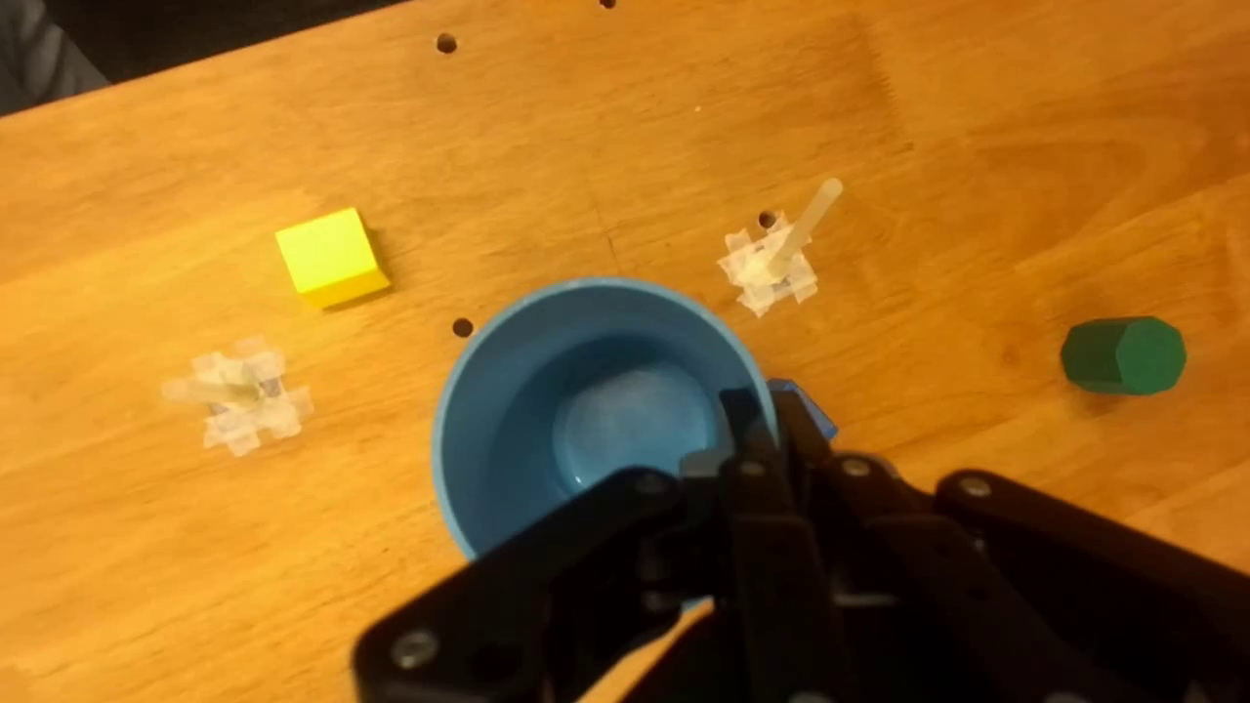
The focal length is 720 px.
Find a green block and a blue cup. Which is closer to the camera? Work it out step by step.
Green block: at (1121, 354), depth ≈ 35.0 cm
Blue cup: at (597, 367), depth ≈ 21.6 cm
Compare the depths: 21.6 < 35.0
Answer: blue cup
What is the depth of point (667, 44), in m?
0.35
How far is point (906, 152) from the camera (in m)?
0.37
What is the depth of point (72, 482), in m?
0.31
